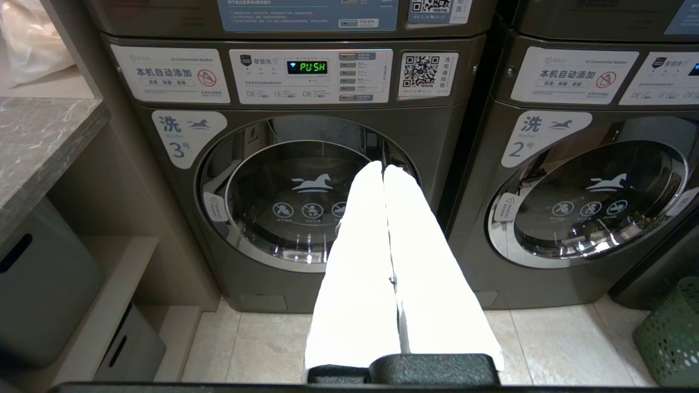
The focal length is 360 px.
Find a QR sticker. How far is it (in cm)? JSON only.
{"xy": [428, 69], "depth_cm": 65.5}
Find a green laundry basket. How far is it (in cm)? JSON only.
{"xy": [666, 334], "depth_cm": 111.5}
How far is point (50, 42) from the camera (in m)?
0.716
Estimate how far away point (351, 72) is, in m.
0.644
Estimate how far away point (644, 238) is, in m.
1.045
